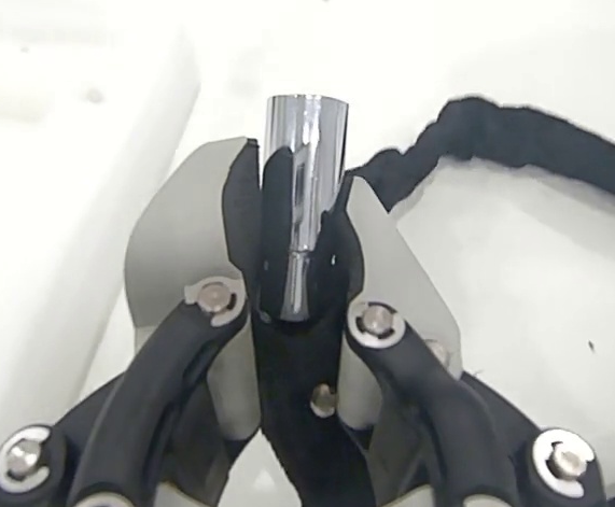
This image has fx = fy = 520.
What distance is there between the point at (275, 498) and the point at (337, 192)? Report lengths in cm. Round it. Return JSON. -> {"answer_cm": 12}
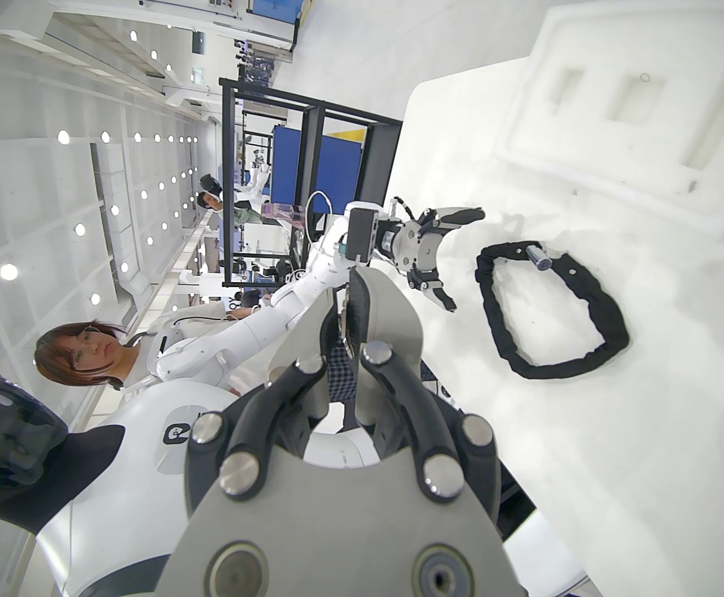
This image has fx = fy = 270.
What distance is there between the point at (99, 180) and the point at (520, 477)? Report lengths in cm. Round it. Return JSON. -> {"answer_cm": 549}
